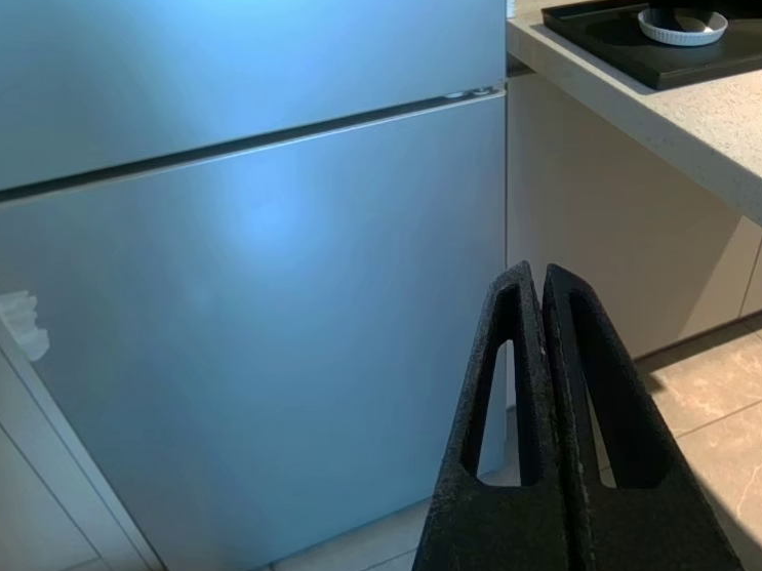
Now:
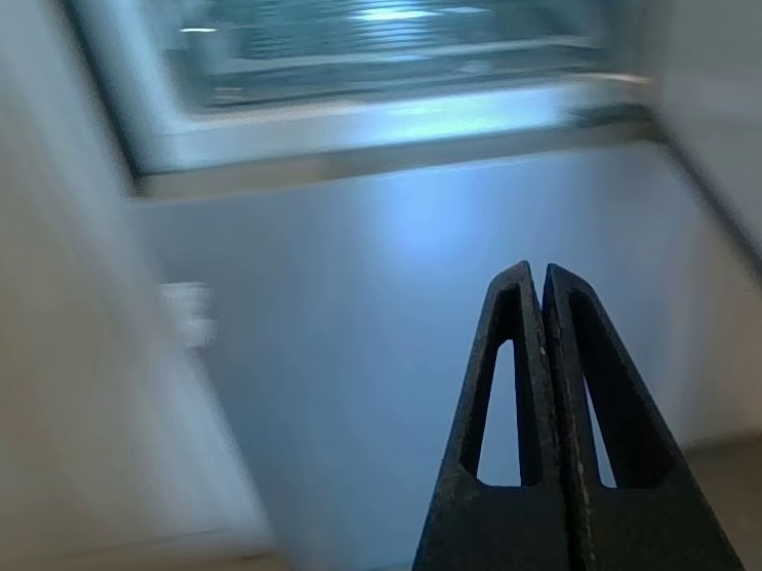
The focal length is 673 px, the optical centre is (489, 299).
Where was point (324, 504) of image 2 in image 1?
[203, 507]
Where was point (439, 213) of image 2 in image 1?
[275, 194]
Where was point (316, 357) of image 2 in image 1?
[170, 354]
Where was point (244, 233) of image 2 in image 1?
[72, 234]
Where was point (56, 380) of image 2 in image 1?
out of view
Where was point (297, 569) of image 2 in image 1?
out of view
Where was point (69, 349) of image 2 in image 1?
out of view
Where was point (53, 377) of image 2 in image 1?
out of view
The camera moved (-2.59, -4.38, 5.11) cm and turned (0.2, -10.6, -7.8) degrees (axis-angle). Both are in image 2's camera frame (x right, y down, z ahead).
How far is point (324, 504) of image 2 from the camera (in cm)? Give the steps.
Match in image 1: (203, 507)
Lens distortion: small
Corrected for the turn = (203, 507) rotated by (-0.2, 10.6, 7.8) degrees = (317, 467)
Parallax in y = 467 - 504 = -37 px
Pixels from centre = 467 - 299 = 168 px
Depth = (focal length × move down - pixels from centre × move ahead) / parallax = (673 × (-4.38) - 168 × 5.11) / (-37) = (-2947.74 - 858.48) / (-37) = -3806.22 / (-37) = 102.9 cm
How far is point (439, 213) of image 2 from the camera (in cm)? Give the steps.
Match in image 1: (275, 194)
Lens distortion: small
Corrected for the turn = (275, 194) rotated by (-0.2, 10.6, 7.8) degrees = (421, 182)
Parallax in y = 182 - 213 = -31 px
Pixels from centre = 182 - 299 = -117 px
Depth = (focal length × move down - pixels from centre × move ahead) / parallax = (673 × (-4.38) - (-117) × 5.11) / (-31) = (-2947.74 - (-597.87)) / (-31) = -2349.87 / (-31) = 75.8 cm
